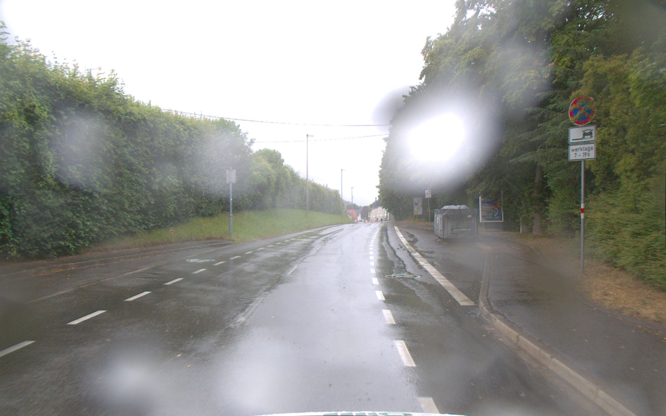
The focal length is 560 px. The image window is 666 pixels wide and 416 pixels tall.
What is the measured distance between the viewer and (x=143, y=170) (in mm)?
19439

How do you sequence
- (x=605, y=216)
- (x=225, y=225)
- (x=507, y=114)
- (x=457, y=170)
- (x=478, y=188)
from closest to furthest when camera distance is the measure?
(x=605, y=216) < (x=507, y=114) < (x=225, y=225) < (x=478, y=188) < (x=457, y=170)

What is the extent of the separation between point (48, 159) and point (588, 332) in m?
12.5

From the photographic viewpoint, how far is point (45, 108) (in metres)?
13.9

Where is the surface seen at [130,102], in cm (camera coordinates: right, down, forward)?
(-695, -325, 1876)

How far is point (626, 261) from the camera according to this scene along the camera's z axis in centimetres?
916

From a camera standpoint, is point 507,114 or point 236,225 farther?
point 236,225

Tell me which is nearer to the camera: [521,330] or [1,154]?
[521,330]

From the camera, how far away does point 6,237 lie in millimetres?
13003

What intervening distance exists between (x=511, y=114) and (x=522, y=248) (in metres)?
7.78

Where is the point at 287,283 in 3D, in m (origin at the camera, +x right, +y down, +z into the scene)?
(-1.01, 1.49, 11.06)

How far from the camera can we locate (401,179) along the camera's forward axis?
55.0 meters

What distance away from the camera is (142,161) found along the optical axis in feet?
63.7

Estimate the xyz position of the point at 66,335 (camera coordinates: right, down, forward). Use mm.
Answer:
(-7255, 3325, 14936)

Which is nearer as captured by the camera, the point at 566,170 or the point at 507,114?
the point at 566,170

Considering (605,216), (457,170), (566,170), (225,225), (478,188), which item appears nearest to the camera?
(605,216)

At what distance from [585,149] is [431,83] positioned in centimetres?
1002

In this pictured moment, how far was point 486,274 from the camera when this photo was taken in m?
12.4

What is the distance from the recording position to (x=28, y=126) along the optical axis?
1300 centimetres

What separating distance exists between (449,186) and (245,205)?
1663cm

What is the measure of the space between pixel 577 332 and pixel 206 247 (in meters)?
16.6

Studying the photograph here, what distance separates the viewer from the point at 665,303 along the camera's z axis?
25.1 ft

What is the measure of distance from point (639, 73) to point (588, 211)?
498 centimetres
